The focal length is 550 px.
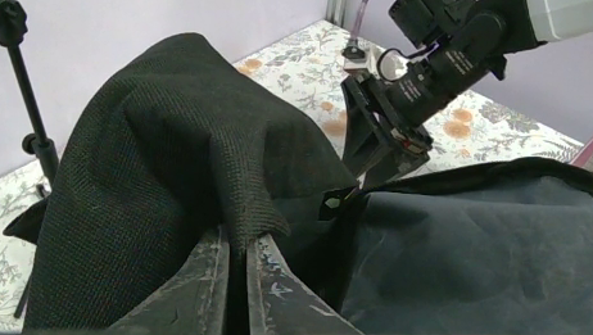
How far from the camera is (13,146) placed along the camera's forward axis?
2.261 ft

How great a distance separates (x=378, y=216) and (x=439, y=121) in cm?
51.2

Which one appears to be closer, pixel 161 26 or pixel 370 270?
pixel 370 270

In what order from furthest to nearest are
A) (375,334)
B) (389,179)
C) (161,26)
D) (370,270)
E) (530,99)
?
1. (530,99)
2. (161,26)
3. (389,179)
4. (370,270)
5. (375,334)

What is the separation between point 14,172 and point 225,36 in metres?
0.387

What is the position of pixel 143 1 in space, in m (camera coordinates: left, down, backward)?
(0.207, -0.223, -0.727)

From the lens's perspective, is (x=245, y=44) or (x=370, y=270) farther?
(x=245, y=44)

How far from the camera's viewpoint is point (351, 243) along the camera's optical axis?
38.8 cm

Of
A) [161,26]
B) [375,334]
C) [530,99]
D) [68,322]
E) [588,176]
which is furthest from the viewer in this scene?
[530,99]

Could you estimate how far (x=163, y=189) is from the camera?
0.145 meters

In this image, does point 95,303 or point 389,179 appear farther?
point 389,179

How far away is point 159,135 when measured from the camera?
0.144 meters

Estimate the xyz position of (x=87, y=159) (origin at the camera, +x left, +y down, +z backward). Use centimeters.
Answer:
(5.8, -0.2, -14.8)

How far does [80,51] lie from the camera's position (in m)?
0.691

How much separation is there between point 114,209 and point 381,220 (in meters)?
0.262

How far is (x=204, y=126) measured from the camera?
0.461 feet

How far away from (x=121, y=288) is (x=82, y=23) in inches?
24.48

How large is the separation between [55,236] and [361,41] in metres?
0.941

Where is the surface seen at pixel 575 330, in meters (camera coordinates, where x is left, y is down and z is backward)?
(-0.119, 0.070, -0.245)

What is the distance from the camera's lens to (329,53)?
3.243 ft

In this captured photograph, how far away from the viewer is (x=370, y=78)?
63.1 centimetres

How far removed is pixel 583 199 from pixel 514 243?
0.040 metres

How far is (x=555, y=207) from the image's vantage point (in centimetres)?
29.8
